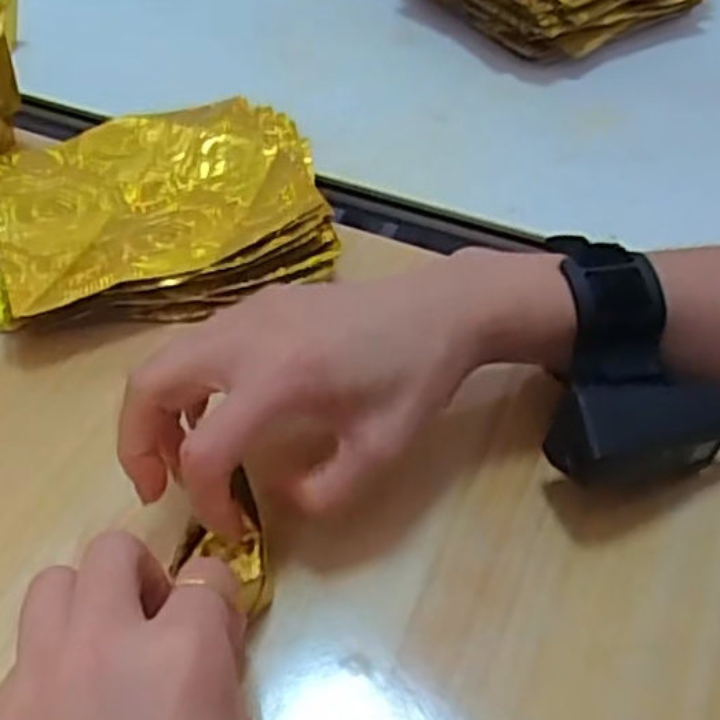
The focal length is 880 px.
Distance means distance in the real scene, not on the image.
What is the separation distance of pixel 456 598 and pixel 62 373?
20.1cm

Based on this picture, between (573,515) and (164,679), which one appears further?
(573,515)

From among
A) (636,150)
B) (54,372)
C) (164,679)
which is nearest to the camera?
(164,679)

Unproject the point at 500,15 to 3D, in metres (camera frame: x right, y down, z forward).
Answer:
(0.088, -0.217, 0.537)

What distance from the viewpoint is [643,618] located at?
0.315 meters

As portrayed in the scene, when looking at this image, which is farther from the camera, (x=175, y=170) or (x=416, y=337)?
(x=175, y=170)

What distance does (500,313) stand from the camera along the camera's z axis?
0.323 m

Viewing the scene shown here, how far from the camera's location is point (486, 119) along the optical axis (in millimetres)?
523

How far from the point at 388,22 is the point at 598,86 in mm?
163

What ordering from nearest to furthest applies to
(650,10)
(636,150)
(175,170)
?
(175,170) < (636,150) < (650,10)

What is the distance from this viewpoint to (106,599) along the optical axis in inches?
9.43

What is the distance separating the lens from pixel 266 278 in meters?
0.415

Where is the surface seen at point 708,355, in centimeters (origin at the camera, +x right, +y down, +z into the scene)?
(14.4, -0.2, 36.2)

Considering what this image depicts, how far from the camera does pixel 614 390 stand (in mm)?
329

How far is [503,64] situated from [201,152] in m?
0.217

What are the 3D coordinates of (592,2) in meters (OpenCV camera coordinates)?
(0.145, -0.223, 0.531)

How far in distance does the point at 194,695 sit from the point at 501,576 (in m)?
0.135

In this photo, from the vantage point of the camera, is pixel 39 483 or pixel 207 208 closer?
pixel 39 483

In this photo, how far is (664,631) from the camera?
31.2 cm

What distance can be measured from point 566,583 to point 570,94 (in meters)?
0.332

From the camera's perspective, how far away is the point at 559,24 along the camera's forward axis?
0.522 m

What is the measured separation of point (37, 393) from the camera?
38.8cm

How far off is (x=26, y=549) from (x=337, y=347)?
0.475 feet
